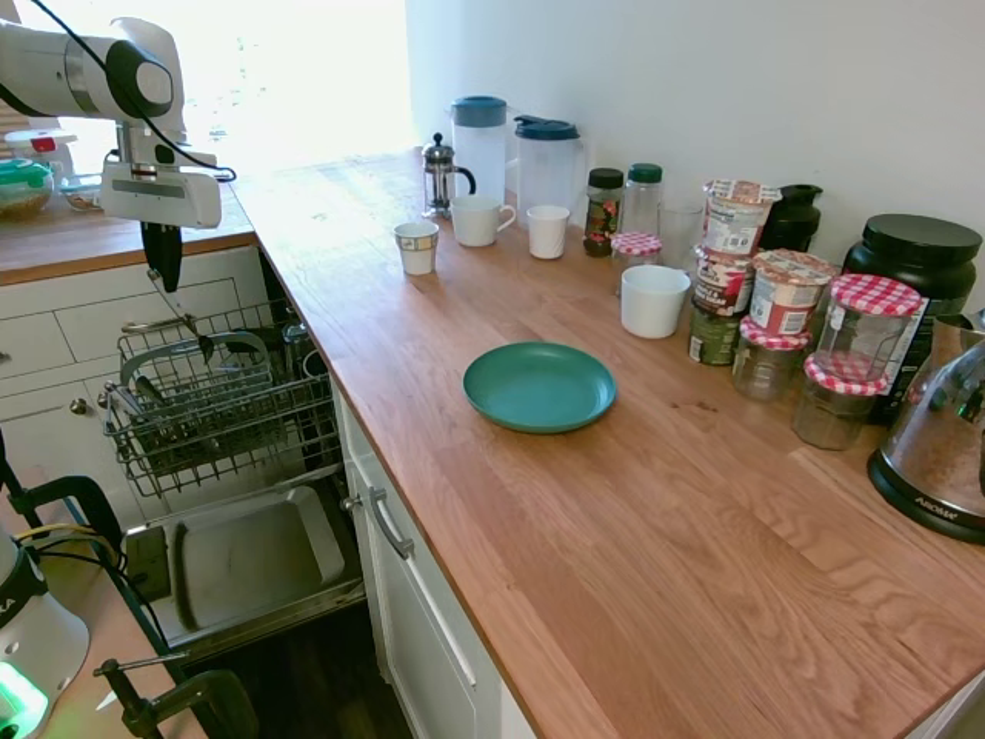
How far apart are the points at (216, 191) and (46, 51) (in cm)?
22.4
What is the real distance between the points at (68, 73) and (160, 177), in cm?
15.4
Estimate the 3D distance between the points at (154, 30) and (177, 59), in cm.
4.3
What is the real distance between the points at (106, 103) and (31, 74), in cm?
8.1
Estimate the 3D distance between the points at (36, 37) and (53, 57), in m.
0.036
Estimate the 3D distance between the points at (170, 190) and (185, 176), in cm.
4.7
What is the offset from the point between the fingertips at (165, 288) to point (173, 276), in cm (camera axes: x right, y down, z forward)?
1.6, -1.7, -0.9
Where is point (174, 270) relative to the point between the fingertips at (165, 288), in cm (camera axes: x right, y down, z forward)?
1.9, -2.6, -1.0
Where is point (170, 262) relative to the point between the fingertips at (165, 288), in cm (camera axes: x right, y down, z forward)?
1.9, -3.5, -2.2
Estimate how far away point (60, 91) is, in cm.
69.4
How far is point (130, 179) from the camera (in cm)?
84.4
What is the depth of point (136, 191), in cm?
84.2
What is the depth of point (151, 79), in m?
0.728
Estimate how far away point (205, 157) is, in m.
0.813
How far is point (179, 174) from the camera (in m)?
0.791
